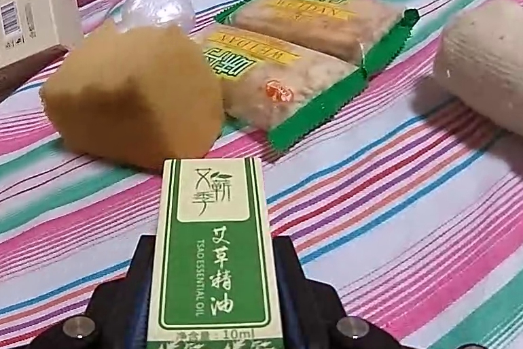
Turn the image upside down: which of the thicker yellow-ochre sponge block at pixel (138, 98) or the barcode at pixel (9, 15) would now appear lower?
the barcode
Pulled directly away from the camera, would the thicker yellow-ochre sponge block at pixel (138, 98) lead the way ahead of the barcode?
no
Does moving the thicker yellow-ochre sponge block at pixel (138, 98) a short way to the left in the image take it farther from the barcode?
no
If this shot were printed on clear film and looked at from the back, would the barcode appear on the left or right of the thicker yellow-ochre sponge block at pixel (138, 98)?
right
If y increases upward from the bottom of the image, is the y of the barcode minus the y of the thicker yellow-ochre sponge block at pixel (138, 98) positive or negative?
positive
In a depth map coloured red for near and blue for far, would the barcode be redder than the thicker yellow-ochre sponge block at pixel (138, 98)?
no
